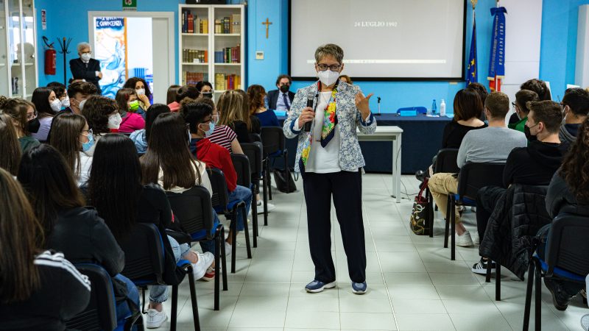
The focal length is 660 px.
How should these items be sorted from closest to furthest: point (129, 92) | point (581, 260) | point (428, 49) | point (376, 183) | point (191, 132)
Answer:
point (581, 260) → point (191, 132) → point (129, 92) → point (376, 183) → point (428, 49)

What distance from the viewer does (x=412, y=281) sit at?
4453 millimetres

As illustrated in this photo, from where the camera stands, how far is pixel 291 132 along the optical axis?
398cm

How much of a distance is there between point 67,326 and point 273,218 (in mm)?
4093

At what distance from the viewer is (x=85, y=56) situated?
982cm

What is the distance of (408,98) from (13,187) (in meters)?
9.00

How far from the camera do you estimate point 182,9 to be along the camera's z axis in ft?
34.5

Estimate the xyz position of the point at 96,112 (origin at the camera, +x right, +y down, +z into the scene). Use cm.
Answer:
(-132, -35, 444)

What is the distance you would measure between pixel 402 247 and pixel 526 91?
1.55 meters

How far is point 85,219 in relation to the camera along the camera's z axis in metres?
2.26

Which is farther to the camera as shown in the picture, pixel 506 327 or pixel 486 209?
pixel 486 209

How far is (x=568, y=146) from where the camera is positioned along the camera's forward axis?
3680mm

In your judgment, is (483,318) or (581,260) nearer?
(581,260)

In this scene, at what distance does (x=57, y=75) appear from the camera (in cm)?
1090

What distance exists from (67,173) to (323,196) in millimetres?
2121

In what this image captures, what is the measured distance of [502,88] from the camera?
32.7 feet

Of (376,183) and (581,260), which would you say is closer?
(581,260)

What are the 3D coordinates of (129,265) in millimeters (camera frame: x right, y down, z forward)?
(-710, 430, 2861)

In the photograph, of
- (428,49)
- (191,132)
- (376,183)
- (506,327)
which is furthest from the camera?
(428,49)

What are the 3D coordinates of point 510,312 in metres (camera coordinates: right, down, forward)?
(1.26, 0.86, 3.87)

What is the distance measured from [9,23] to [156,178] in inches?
259

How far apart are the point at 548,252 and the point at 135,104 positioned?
4323 millimetres

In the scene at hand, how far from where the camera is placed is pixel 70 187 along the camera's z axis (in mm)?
2166
